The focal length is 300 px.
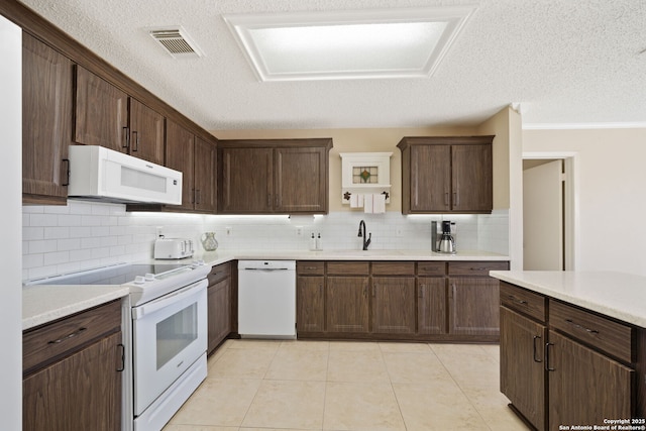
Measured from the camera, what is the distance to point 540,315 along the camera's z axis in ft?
5.36

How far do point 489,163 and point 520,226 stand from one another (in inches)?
31.4

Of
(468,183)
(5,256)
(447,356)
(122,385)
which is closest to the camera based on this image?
(5,256)

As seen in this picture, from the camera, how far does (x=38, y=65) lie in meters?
1.44

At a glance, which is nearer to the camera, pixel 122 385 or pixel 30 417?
pixel 30 417

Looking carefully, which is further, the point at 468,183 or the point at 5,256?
the point at 468,183

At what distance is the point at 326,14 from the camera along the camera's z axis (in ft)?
5.69

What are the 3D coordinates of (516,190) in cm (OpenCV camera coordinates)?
(198, -26, 308)

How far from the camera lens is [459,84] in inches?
102

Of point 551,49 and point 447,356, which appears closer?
point 551,49

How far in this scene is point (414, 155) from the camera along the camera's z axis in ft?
11.4

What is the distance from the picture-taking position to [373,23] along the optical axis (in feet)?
5.96

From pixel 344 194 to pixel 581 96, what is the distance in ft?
8.39

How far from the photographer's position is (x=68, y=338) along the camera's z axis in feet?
4.09

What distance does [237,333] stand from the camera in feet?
10.8

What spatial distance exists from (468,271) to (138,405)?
9.79ft

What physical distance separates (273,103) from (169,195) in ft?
4.54

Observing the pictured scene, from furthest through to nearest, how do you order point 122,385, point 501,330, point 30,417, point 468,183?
point 468,183
point 501,330
point 122,385
point 30,417

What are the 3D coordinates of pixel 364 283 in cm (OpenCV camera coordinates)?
(45, 73, 323)

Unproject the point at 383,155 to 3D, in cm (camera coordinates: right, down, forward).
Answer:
(76, -75, 381)

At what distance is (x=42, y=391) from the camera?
113 cm

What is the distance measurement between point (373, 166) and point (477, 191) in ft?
4.06

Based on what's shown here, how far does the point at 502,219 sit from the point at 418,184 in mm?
950
